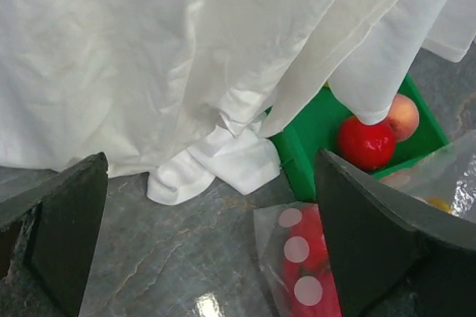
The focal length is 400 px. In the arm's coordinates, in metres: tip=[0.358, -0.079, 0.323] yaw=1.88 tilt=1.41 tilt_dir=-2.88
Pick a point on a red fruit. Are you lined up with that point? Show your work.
Red fruit: at (365, 145)
Going straight down, the gripper lands at: (126, 274)
Gap right in the image ≈ 0.275 m
Gap up in the image ≈ 0.155 m
Image right, in the arm's axes = (cos(yaw), sin(yaw)) = (cos(1.88), sin(1.88)) = (-0.304, 0.953)
Image up, in the arm's axes = (-sin(yaw), cos(yaw)) = (-0.953, -0.304)
Move = gap right × image right + gap up × image up = 0.275 × (-0.304, 0.953) + 0.155 × (-0.953, -0.304) = (-0.231, 0.215) m
Target = tip + move = (0.358, -0.079) + (-0.231, 0.215) = (0.127, 0.136) m
Distance to move = √((-0.231)² + 0.215²) = 0.316 m
Lined up (within 0.02 m)? 0.316 ≥ 0.02, so no
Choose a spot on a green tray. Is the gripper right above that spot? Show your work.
Green tray: at (311, 131)
Going straight down, the gripper lands at: (126, 274)
Gap right in the image ≈ 0.236 m
Gap up in the image ≈ 0.197 m
Image right, in the arm's axes = (cos(yaw), sin(yaw)) = (cos(1.88), sin(1.88)) = (-0.304, 0.953)
Image up, in the arm's axes = (-sin(yaw), cos(yaw)) = (-0.953, -0.304)
Move = gap right × image right + gap up × image up = 0.236 × (-0.304, 0.953) + 0.197 × (-0.953, -0.304) = (-0.259, 0.165) m
Target = tip + move = (0.358, -0.079) + (-0.259, 0.165) = (0.099, 0.086) m
Distance to move = √((-0.259)² + 0.165²) = 0.307 m
Lined up (within 0.02 m)? 0.307 ≥ 0.02, so no
